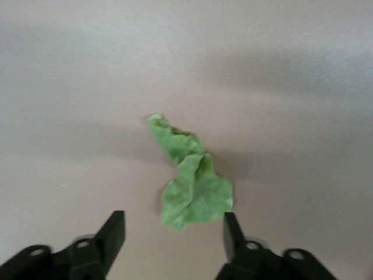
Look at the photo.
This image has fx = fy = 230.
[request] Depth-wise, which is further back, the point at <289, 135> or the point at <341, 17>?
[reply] The point at <289, 135>.
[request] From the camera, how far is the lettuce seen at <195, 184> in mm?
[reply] 256mm.
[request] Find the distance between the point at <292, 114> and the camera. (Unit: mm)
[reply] 230mm.
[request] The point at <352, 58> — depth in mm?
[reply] 206mm.
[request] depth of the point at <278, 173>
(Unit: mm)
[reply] 255mm.
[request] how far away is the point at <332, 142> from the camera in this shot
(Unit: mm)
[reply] 235mm.
